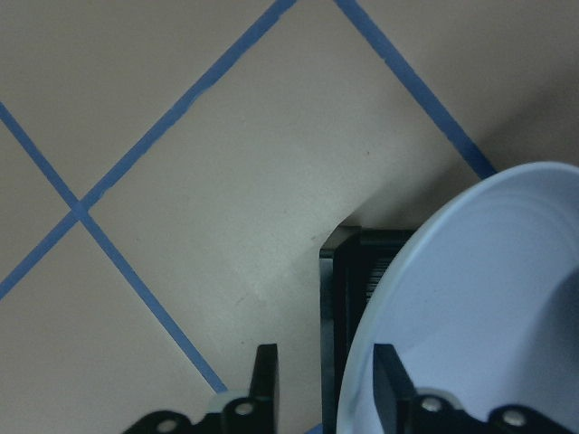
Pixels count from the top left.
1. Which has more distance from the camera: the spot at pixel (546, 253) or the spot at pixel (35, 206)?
The spot at pixel (35, 206)
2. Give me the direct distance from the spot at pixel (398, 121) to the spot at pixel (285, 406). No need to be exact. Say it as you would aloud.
Eight inches
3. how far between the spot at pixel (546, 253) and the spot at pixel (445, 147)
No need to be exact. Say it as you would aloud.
Three inches
